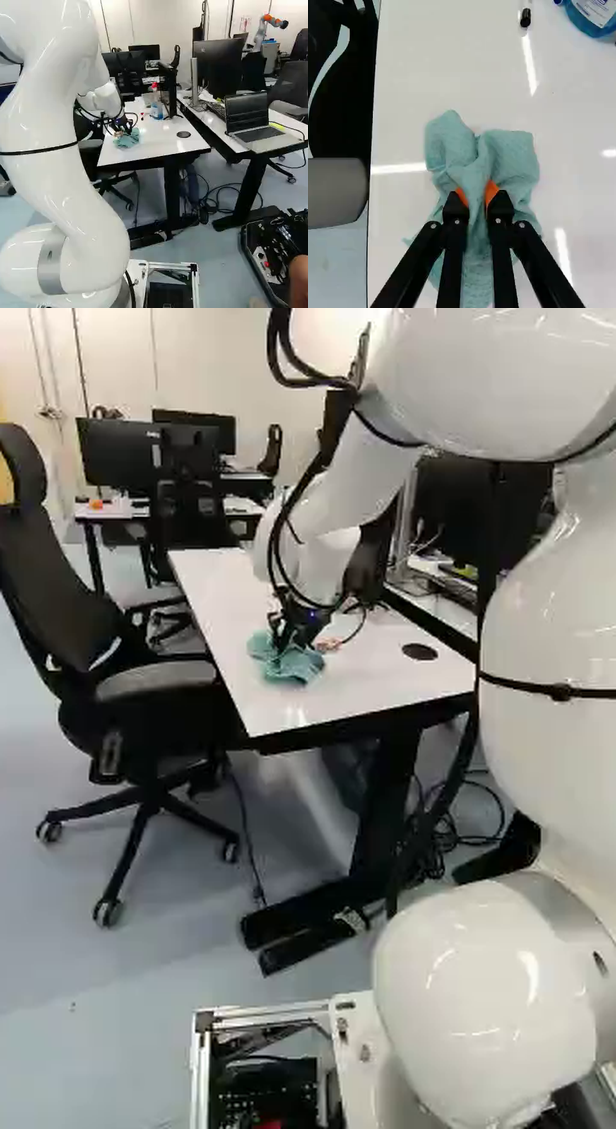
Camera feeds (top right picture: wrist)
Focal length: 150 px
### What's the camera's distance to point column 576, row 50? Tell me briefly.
Estimated at 25.1 cm.

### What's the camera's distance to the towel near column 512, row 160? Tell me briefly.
Estimated at 16.8 cm.

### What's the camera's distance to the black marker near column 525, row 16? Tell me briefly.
Estimated at 25.9 cm.

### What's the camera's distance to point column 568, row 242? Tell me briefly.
Estimated at 18.2 cm.

